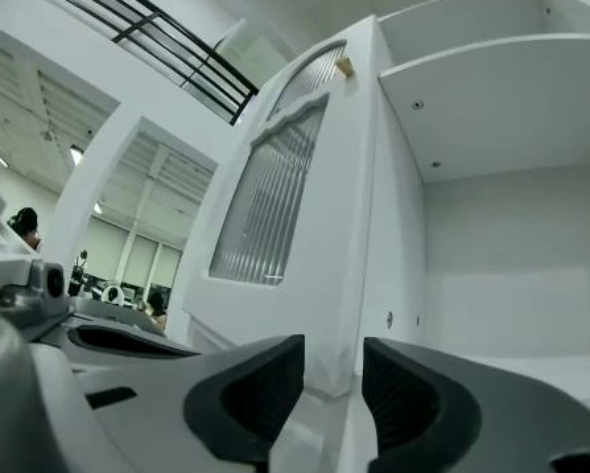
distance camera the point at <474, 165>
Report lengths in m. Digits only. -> 0.250
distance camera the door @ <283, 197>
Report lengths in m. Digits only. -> 0.221
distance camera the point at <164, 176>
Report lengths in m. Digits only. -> 2.418
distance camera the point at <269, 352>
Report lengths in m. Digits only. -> 0.077
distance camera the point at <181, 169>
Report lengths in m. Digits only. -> 2.263
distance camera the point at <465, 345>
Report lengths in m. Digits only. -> 0.201
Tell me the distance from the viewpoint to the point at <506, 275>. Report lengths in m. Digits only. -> 0.190
